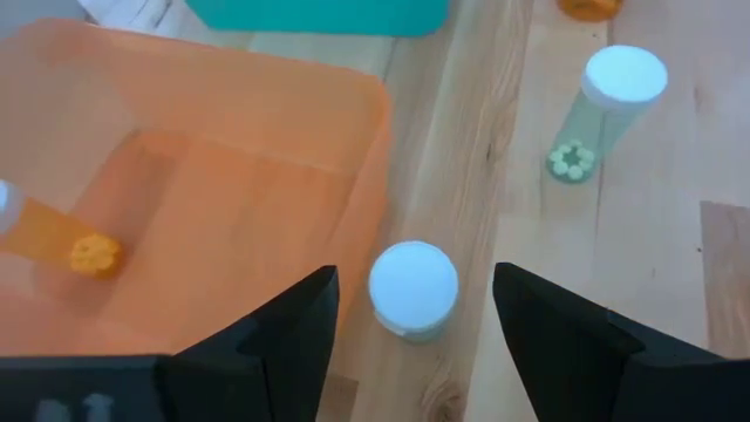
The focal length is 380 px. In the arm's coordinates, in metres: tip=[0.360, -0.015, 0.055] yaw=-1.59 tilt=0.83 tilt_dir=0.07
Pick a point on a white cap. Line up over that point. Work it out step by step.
White cap: pixel (413, 287)
Where the gripper would land: (413, 282)
Error right in the image ≈ 0.000 m
Error up in the image ≈ -0.002 m
Image right, in the arm's axes = (cos(yaw), sin(yaw)) = (cos(-1.59), sin(-1.59)) = (-0.019, -1.000)
Image up, in the arm's axes = (-sin(yaw), cos(yaw)) = (1.000, -0.019)
Move = error right · image right + error up · image up = 0.000 · (-0.019, -1.000) + (-0.002) · (1.000, -0.019) = (-0.002, 0.000) m
New position = tip + move = (0.360, -0.015) + (-0.002, 0.000) = (0.358, -0.015) m
Distance to move = √((-0.002)² + 0.000²) = 0.002 m
Already lined up (within 0.02 m)? 0.002 < 0.02, so yes
